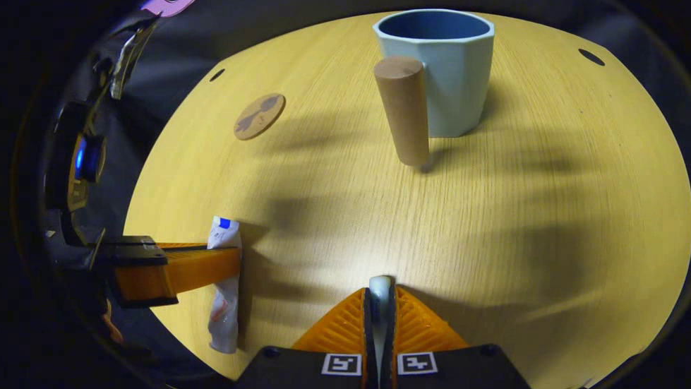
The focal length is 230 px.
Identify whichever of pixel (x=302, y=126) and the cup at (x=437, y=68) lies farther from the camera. pixel (x=302, y=126)
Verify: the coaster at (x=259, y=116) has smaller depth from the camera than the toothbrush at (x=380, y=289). No.
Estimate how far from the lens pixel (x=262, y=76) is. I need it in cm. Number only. 32
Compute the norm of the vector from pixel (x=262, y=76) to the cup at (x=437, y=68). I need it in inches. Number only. 13
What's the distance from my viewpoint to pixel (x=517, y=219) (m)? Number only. 0.12
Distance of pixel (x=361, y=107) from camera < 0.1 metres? No.
